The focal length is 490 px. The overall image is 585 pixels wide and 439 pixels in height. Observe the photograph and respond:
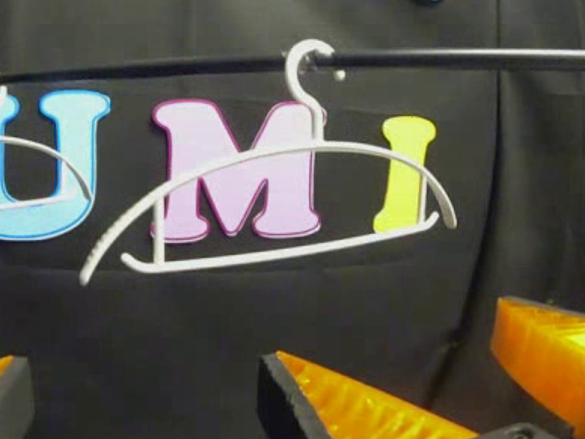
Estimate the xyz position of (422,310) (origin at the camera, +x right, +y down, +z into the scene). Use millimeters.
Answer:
(335, 260, 1167)

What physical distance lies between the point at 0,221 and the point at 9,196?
5.6 centimetres

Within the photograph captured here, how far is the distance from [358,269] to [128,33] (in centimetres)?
72.3

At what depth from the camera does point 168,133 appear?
33.07 inches

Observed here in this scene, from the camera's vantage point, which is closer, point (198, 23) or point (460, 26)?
point (198, 23)

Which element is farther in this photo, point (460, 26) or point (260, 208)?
point (460, 26)

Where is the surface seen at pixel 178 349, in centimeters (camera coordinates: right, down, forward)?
(-20.5, 29.3, 89.9)

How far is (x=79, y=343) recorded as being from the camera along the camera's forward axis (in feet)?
2.691

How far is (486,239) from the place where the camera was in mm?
1228

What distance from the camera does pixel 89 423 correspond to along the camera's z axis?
2.854ft

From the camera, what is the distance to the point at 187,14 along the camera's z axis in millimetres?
851

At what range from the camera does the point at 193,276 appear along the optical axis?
88.2 centimetres

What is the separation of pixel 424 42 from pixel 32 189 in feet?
3.121

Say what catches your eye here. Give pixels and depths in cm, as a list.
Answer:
- black rail (510, 62): 35.6 cm

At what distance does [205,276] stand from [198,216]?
13.2 cm

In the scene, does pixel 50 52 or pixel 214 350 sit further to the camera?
pixel 214 350

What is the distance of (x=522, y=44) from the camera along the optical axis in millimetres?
1131

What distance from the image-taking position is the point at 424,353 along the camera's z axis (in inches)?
48.13
